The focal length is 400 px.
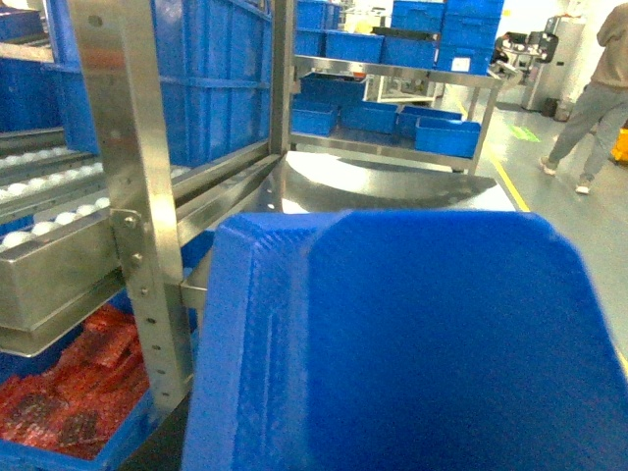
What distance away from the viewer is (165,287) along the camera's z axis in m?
0.495

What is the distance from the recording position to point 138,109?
38.4 centimetres

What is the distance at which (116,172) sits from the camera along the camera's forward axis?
411 mm

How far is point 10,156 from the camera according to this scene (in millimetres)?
733

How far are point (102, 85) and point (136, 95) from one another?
0.097 feet

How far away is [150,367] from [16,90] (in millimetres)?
727

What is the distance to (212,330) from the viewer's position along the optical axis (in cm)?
6.9

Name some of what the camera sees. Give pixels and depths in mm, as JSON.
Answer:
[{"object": "rack post", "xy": [133, 196], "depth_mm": 427}, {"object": "blue bin", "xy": [412, 344], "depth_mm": 55}]

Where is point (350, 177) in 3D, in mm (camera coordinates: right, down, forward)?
(65, -160, 936)

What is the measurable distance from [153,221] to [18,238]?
123 mm

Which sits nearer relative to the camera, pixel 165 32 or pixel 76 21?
pixel 76 21

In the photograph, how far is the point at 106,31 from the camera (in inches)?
13.64

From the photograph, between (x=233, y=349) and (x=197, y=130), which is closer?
(x=233, y=349)

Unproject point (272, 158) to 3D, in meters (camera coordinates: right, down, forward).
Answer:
(-0.128, -0.218, 0.998)

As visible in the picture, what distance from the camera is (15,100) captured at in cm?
86.4

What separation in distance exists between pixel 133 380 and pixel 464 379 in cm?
96.2

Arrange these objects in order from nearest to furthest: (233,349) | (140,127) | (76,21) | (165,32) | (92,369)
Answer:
(233,349) < (76,21) < (140,127) < (165,32) < (92,369)

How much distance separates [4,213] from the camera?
21.67 inches
